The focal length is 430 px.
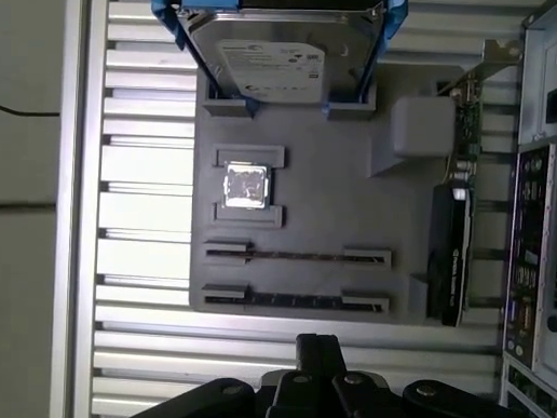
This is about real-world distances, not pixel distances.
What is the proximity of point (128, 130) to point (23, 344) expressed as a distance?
109.2cm

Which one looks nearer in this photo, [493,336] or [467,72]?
[467,72]

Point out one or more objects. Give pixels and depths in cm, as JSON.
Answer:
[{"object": "ram", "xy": [299, 257], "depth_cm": 34.0}, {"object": "hard drive", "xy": [276, 55], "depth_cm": 24.3}, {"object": "grey tray", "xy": [310, 157], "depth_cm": 34.2}, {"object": "square chip", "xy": [244, 186], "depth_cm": 33.4}]

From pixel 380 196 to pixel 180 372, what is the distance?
22.0 centimetres

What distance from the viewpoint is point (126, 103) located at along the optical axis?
358mm

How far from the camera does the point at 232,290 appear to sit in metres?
0.33

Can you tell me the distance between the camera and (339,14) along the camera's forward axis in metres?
0.20

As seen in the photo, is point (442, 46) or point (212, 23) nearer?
point (212, 23)

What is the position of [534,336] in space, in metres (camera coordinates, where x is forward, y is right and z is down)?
(0.287, 0.178, 0.088)

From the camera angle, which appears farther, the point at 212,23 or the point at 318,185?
the point at 318,185

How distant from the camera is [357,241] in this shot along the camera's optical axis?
0.34 metres

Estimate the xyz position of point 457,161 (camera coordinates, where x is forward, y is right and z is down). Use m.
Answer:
(0.273, 0.115, -0.031)

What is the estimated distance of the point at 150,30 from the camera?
0.36 m

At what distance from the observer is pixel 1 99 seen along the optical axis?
1.20 m

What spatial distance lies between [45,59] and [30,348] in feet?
2.61

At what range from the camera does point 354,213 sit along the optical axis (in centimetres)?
34.0

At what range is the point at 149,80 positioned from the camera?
357 mm

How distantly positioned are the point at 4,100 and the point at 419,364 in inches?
50.99
